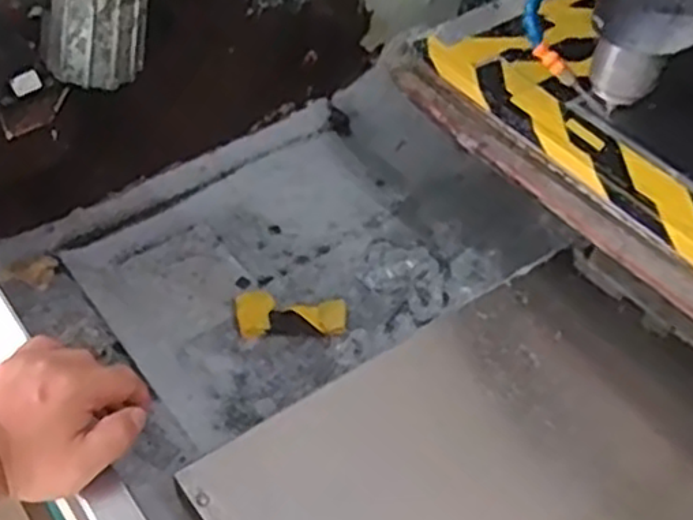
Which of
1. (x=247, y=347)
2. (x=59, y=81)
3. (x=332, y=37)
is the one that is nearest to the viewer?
(x=59, y=81)

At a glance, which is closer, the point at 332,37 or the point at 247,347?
the point at 247,347

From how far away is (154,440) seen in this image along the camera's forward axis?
868mm

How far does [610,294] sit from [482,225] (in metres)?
0.282

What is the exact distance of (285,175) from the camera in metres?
1.168

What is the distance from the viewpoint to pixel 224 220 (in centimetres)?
111.7

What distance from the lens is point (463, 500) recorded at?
0.722 meters

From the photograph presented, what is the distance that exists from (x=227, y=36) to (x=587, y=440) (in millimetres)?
651

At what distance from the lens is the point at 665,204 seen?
2.640 feet

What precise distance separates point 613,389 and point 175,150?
2.098ft

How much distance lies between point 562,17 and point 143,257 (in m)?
0.571

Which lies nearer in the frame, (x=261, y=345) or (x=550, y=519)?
(x=550, y=519)

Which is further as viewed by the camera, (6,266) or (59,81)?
(6,266)

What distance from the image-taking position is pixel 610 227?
2.694 ft

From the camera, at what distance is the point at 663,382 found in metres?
0.805

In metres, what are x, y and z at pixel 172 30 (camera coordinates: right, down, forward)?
(-0.208, -0.271, 1.009)

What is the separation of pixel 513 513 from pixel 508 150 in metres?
0.364

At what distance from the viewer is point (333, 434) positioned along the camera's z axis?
74.8 centimetres

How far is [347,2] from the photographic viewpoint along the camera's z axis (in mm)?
1175

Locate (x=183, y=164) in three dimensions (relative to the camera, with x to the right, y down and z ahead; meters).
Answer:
(-0.224, -0.130, 1.151)

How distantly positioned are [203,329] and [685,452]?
53.0 centimetres

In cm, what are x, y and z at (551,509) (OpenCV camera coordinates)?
(17.0, 20.9, 71.4)

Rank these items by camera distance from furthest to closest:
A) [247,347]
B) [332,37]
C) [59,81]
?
[332,37]
[247,347]
[59,81]
